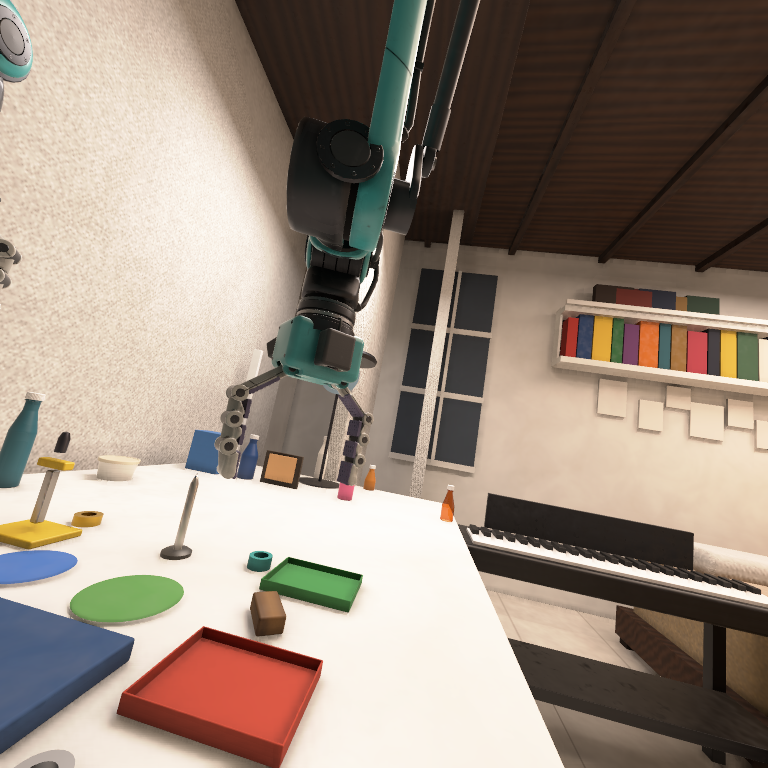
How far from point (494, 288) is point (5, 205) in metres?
3.010

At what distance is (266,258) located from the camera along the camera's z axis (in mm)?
2010

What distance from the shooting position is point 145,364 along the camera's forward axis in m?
1.285

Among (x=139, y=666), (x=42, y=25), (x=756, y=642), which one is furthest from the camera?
(x=756, y=642)

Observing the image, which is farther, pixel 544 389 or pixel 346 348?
pixel 544 389

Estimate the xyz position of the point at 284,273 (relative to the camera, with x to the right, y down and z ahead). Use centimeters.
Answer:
(-68.6, -76.1, 225.8)

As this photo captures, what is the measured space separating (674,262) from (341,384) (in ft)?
12.530

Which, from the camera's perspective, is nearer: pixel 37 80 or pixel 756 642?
pixel 37 80

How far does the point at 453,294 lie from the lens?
10.117 feet

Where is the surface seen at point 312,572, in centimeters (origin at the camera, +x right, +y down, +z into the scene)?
(-12.7, 33.5, 58.2)

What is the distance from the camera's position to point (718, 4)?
1.346m

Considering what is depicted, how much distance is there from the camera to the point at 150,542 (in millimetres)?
600

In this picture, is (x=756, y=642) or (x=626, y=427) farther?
(x=626, y=427)

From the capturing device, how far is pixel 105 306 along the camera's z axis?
109.9 centimetres

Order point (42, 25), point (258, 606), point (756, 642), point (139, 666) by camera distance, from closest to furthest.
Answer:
point (139, 666), point (258, 606), point (42, 25), point (756, 642)

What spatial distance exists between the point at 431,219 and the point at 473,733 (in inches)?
112.28

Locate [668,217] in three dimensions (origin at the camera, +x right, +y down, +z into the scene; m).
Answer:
(2.120, -1.241, 2.442)

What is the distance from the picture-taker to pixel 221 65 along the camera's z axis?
143.3 centimetres

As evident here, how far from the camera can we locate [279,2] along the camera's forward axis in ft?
4.694

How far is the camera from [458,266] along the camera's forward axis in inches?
124.49

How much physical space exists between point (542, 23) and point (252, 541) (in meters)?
2.362

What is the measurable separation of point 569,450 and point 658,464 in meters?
0.677

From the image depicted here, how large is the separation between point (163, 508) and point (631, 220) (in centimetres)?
338.4
